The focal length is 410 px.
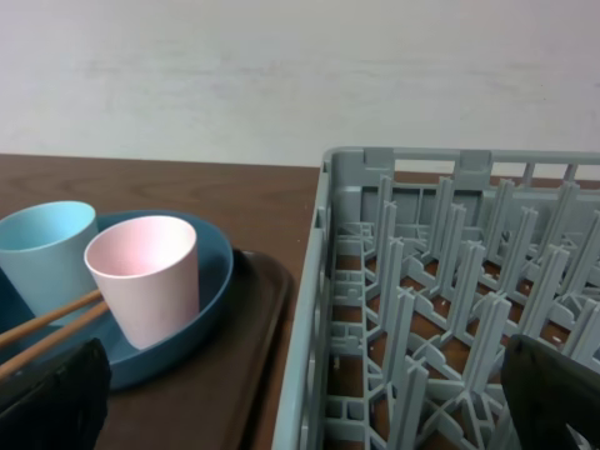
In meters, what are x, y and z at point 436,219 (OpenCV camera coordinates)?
(0.133, -0.006, 0.394)

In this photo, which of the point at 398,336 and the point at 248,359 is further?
the point at 248,359

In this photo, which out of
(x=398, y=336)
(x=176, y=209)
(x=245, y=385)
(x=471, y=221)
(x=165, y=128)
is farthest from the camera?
(x=165, y=128)

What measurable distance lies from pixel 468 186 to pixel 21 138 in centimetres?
69.5

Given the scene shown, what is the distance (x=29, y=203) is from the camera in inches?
20.67

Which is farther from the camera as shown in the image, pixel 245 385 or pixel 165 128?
pixel 165 128

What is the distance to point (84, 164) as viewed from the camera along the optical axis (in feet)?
2.089

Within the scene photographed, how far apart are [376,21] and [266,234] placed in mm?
296

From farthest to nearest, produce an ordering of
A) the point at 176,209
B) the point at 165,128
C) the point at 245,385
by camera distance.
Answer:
the point at 165,128 → the point at 176,209 → the point at 245,385

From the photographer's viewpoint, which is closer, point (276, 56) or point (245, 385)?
point (245, 385)

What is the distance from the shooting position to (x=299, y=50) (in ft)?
1.738

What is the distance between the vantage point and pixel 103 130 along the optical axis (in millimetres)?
637

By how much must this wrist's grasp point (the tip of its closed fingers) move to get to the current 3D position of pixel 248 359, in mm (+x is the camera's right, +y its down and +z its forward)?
(-38, 67, 211)

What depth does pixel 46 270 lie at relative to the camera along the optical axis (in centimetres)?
28.7

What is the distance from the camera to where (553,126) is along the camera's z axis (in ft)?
1.730

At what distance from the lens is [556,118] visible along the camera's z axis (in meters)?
0.521

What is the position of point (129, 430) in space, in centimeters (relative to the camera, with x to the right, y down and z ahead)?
(-10.9, 13.1, 25.7)

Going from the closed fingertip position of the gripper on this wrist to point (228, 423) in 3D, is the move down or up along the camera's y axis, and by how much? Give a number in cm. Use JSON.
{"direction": "down", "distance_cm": 9.4}

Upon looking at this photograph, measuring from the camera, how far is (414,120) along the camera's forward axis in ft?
1.812

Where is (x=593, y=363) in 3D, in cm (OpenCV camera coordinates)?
(19.9, 9.4, 27.5)

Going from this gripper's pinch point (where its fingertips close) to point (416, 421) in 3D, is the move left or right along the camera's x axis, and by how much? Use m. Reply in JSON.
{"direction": "right", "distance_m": 0.061}

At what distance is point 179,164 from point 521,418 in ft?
1.996

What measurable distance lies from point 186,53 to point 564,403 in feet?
1.928

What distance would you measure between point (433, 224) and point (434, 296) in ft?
0.260

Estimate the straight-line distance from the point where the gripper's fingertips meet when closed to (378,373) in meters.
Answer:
0.204

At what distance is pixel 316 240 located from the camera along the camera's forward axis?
26.4 centimetres

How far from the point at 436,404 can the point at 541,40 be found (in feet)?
1.469
